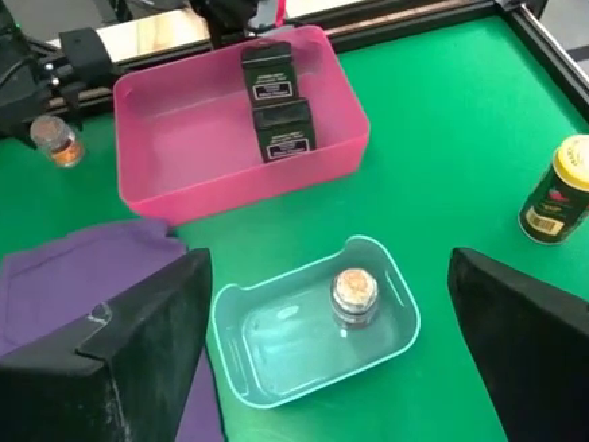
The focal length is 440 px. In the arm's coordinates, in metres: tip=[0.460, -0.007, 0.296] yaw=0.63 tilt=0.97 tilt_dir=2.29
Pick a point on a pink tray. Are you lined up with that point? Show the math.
Pink tray: at (186, 158)
Where the gripper would land if lowered vertically: (362, 430)
Gap right in the image ~ -0.186 m
Gap up in the image ~ 0.289 m
Image right, in the arm's axes = (cos(yaw), sin(yaw)) = (cos(0.63), sin(0.63)) = (0.808, 0.589)
Image up, in the arm's axes = (-sin(yaw), cos(yaw)) = (-0.589, 0.808)
Move = gap right * image right + gap up * image up = -0.186 * (0.808, 0.589) + 0.289 * (-0.589, 0.808) = (-0.321, 0.124) m
Target = tip + move = (0.460, -0.007) + (-0.321, 0.124) = (0.139, 0.117) m
Distance to move = sqrt((-0.321)**2 + 0.124**2) = 0.344 m
Lined up (within 0.02 m)? 0.344 >= 0.02, so no
